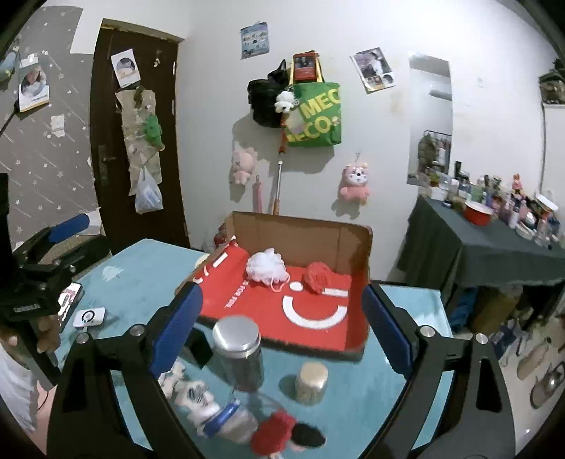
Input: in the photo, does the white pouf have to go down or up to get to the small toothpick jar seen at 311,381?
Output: Down.
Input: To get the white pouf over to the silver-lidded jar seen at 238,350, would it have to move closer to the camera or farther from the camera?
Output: Closer.
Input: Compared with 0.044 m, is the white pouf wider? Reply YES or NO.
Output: YES.
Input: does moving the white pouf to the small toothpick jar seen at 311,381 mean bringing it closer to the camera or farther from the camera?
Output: Closer.
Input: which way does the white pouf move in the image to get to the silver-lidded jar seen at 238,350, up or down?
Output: Down.
